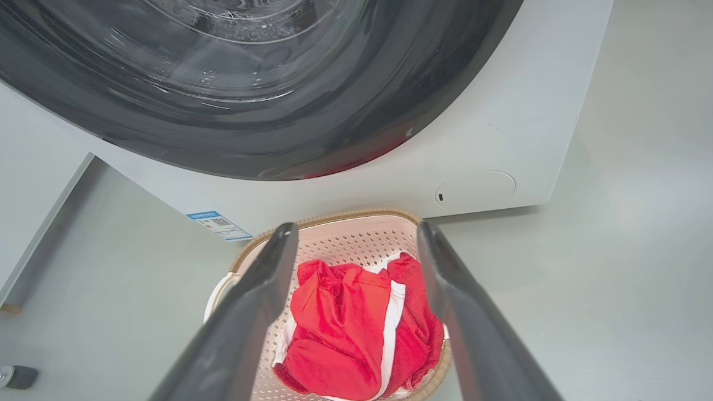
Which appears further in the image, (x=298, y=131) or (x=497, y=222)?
(x=497, y=222)

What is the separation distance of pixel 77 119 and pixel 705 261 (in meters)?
0.758

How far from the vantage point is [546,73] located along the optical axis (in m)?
0.286

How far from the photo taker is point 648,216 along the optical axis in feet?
1.285

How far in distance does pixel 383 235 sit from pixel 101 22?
0.370 metres

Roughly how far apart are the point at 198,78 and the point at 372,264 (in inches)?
12.38

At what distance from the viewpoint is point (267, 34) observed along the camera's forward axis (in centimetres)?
29.4

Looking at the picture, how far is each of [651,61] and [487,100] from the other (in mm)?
513

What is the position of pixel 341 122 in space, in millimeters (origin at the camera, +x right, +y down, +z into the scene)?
(-14, -77, 307)

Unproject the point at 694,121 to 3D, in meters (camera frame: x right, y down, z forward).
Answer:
(0.537, -0.127, 0.446)

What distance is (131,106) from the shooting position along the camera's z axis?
335mm

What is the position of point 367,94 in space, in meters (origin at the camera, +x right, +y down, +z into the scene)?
(0.010, -0.097, 0.286)

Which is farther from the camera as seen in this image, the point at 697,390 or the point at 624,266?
the point at 624,266

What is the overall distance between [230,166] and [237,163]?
0.040ft

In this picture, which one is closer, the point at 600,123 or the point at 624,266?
the point at 624,266

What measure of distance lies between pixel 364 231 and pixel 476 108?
20.4 cm

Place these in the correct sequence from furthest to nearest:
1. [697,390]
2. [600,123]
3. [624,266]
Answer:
[600,123] > [624,266] > [697,390]

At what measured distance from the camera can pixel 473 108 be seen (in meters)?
0.320

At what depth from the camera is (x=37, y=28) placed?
0.285 meters

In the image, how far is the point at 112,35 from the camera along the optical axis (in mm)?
303

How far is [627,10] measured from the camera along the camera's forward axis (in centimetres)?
65.1

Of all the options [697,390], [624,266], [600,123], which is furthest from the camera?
[600,123]

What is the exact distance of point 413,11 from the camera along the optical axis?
237mm
